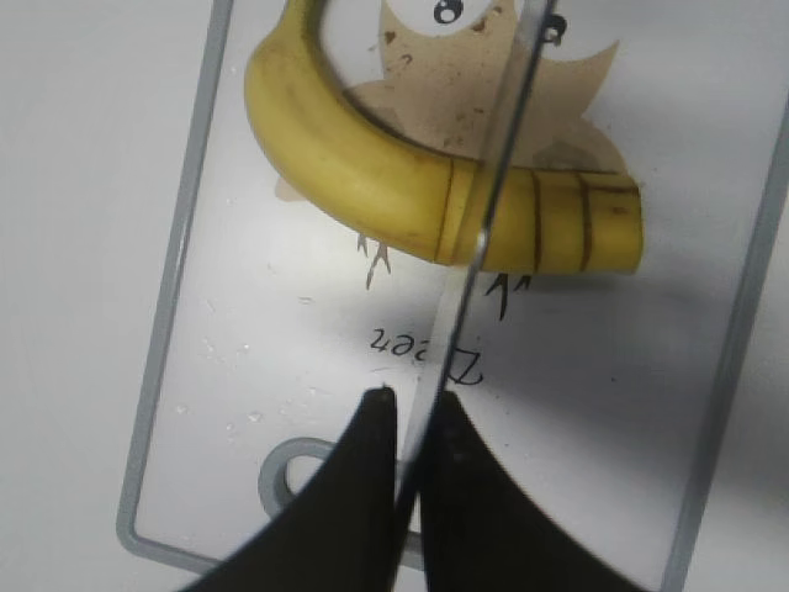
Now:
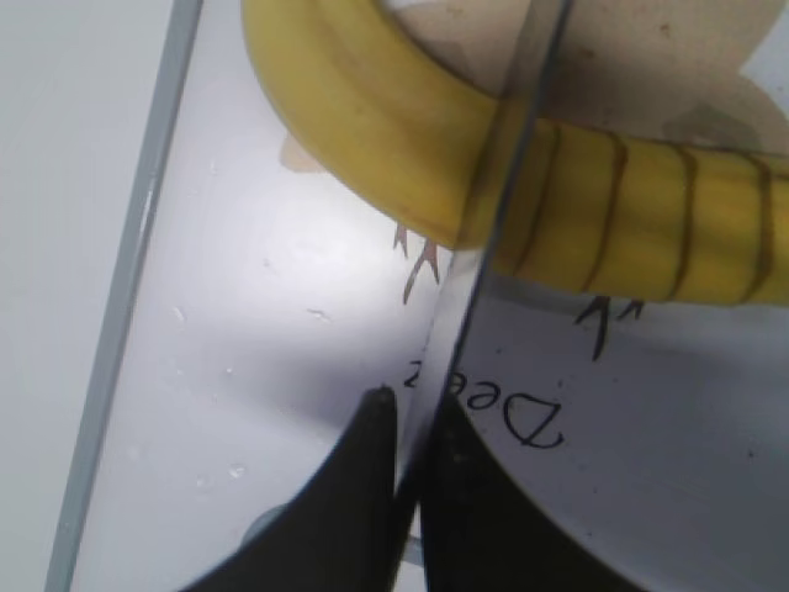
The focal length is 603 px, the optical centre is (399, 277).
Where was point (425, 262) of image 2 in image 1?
[380, 258]
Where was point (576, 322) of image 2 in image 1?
[486, 294]
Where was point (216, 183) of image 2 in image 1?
[231, 212]
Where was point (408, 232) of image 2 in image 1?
[367, 239]
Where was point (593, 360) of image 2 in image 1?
[500, 320]
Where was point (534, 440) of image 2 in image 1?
[463, 380]
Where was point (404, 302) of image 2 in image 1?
[367, 288]
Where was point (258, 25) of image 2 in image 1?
[255, 108]
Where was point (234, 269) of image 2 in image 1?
[246, 272]
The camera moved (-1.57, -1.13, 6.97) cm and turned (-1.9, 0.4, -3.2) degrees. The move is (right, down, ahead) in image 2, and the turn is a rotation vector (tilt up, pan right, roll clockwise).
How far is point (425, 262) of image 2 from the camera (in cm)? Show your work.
Match in image 1: (380, 258)
Lens distortion: small
Corrected for the turn = (380, 258) rotated by (1.9, -0.4, 3.2) degrees = (377, 237)
Parallax in x = 377 − 425 = -48 px
Pixels from centre = 377 − 399 = -22 px
Depth = (focal length × move right − pixels from centre × move ahead) / parallax = (603 × (-1.57) − (-22) × 6.97) / (-48) = (-946.71 − (-153.34)) / (-48) = -793.37 / (-48) = 16.5 cm
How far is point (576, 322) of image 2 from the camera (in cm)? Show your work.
Match in image 1: (486, 294)
Lens distortion: small
Corrected for the turn = (486, 294) rotated by (1.9, -0.4, 3.2) degrees = (481, 279)
Parallax in x = 481 − 576 = -95 px
Pixels from centre = 481 − 399 = 82 px
Depth = (focal length × move right − pixels from centre × move ahead) / parallax = (603 × (-1.57) − 82 × 6.97) / (-95) = (-946.71 − 571.54) / (-95) = -1518.25 / (-95) = 16.0 cm
